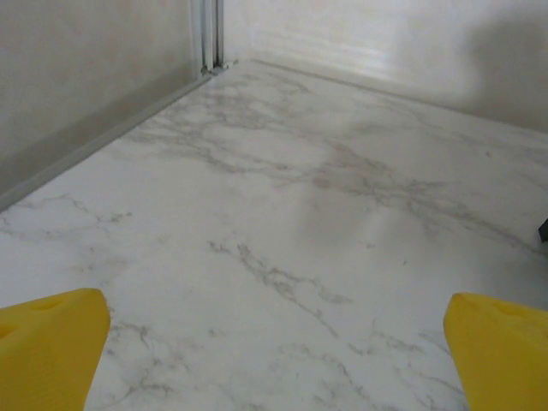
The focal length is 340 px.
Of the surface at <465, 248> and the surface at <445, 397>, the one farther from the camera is the surface at <465, 248>.
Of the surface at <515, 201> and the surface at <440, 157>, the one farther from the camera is the surface at <440, 157>.
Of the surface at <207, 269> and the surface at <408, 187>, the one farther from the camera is the surface at <408, 187>.
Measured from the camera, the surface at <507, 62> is 15 inches away.
